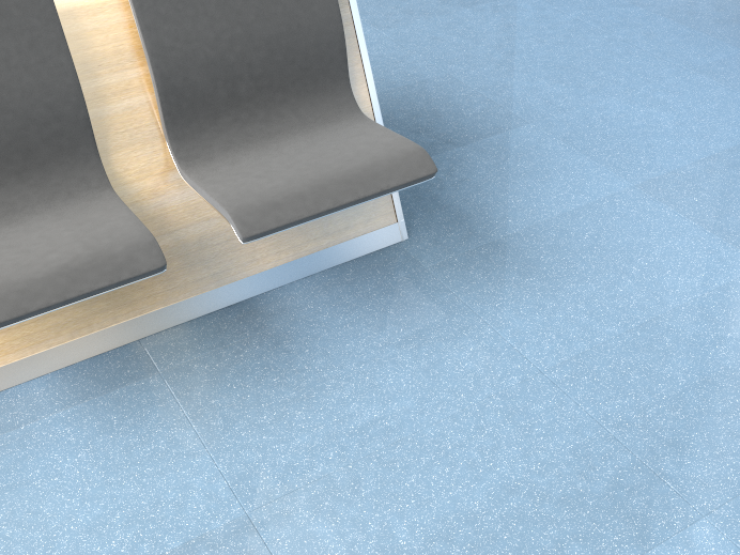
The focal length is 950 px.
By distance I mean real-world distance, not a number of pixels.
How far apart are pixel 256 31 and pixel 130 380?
0.86m

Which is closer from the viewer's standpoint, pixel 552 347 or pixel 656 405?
pixel 656 405

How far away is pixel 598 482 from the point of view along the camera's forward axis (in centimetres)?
190

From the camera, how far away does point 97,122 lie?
2187 mm

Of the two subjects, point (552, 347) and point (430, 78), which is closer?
point (552, 347)

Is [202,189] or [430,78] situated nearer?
[202,189]

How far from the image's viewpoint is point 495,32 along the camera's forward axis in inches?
149

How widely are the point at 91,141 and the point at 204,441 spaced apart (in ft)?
2.35

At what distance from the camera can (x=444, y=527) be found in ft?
6.00

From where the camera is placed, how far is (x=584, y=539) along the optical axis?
1787 millimetres

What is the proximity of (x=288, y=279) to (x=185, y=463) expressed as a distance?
639 millimetres

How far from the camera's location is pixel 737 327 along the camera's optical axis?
2.25 m

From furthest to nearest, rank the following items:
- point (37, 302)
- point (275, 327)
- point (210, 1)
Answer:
point (275, 327), point (210, 1), point (37, 302)

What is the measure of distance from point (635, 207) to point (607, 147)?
36 centimetres

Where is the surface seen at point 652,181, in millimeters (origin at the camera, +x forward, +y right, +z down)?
(2809, 849, -289)

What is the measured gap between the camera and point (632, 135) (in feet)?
9.99

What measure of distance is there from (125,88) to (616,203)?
1.40 meters

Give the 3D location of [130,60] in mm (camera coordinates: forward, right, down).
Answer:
(2194, -549, -500)

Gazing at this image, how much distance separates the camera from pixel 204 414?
2110 mm

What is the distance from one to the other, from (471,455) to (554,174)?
118 centimetres

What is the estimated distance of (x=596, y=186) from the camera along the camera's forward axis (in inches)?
110

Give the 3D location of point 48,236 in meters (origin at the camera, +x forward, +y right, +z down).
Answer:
(1.99, -0.66, -0.08)

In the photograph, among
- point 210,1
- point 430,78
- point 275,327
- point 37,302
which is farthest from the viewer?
point 430,78
